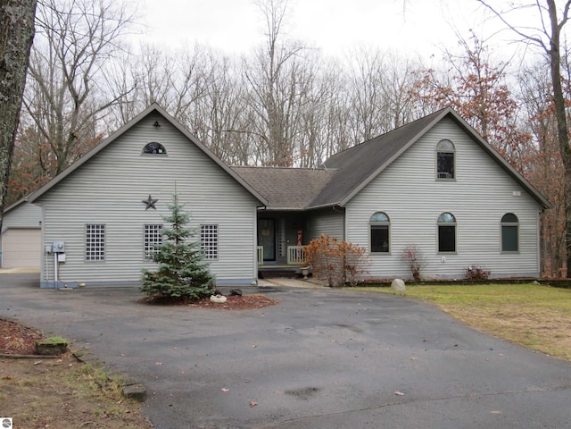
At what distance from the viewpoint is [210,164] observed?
19.8 meters

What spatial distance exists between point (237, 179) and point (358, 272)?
18.5 ft

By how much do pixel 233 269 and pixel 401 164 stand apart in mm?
7695

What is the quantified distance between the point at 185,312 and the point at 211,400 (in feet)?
22.3

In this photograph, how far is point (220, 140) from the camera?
3906 cm

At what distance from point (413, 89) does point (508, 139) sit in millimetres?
6910

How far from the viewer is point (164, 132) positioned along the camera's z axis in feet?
63.5

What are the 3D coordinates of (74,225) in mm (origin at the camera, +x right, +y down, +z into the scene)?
(-7290, 385, 18641)

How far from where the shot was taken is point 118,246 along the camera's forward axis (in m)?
19.0

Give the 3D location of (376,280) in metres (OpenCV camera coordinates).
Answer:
(3.41, 2.47, 20.34)

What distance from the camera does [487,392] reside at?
6.43 metres

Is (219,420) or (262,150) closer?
(219,420)

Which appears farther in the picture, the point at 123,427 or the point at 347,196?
the point at 347,196

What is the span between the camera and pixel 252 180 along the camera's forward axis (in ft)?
83.2

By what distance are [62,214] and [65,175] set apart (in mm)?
1361

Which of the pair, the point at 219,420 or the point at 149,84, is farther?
the point at 149,84

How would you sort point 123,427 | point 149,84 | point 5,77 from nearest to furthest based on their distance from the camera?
point 123,427 < point 5,77 < point 149,84

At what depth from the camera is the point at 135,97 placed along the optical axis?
3838cm

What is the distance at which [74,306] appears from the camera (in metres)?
13.5

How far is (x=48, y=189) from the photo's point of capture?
1828 cm

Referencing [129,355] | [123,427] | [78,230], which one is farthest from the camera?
[78,230]

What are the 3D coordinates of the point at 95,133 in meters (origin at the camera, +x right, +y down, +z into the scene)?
(-13.99, -5.93, 39.62)

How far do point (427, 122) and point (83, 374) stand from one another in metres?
17.8
